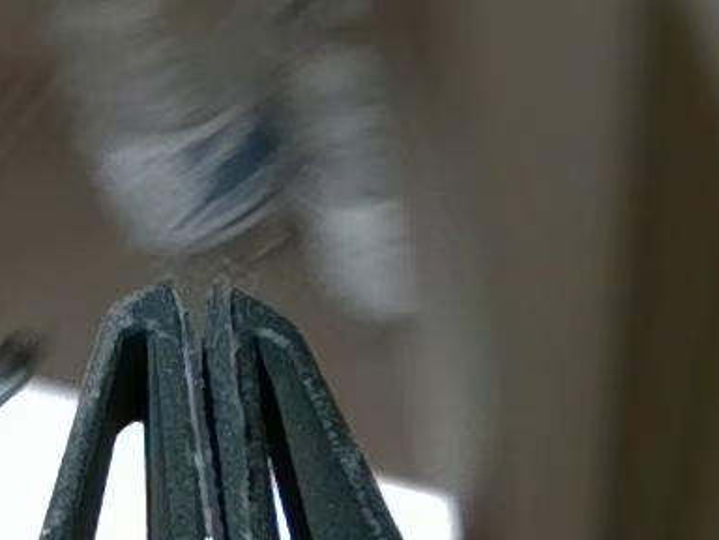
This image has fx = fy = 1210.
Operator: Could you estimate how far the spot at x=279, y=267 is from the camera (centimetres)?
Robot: 44.7
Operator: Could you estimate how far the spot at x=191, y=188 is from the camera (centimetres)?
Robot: 39.0
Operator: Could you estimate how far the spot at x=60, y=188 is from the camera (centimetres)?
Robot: 51.8
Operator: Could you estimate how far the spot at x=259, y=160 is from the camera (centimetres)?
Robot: 40.7
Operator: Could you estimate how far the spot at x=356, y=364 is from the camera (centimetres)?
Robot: 42.5
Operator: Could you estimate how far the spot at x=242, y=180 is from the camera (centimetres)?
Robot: 40.5
